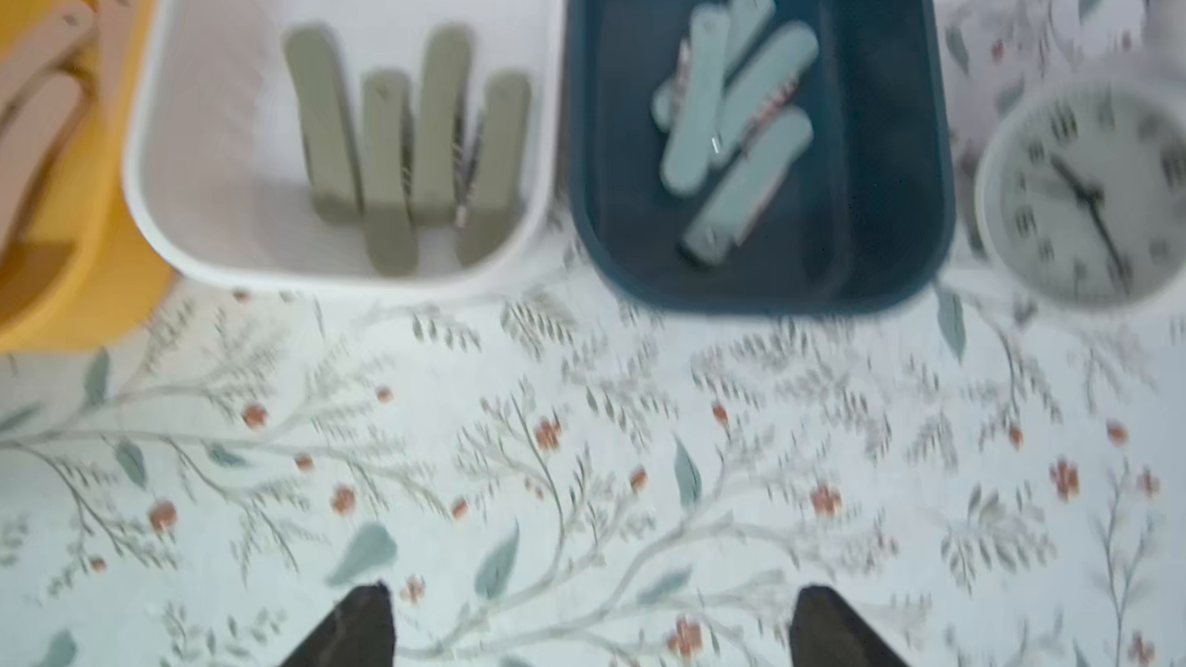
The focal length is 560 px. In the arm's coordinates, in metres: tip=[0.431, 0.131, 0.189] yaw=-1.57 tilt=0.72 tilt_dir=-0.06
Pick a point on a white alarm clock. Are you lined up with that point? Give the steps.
White alarm clock: at (1093, 193)
Where the gripper would land, going straight down: (571, 520)
Error right in the image: about 0.229 m
Error up in the image: about 0.136 m
Image right, in the arm's axes = (cos(yaw), sin(yaw)) = (cos(-1.57), sin(-1.57)) = (0.001, -1.000)
Image up, in the arm's axes = (-sin(yaw), cos(yaw)) = (1.000, 0.001)
Move = error right * image right + error up * image up = 0.229 * (0.001, -1.000) + 0.136 * (1.000, 0.001) = (0.136, -0.229) m
Goal = tip + move = (0.431, 0.131) + (0.136, -0.229) = (0.567, -0.098) m
Length of the move = sqrt(0.136^2 + (-0.229)^2) = 0.266 m
Lined up (within 0.02 m)? 0.266 >= 0.02, so no
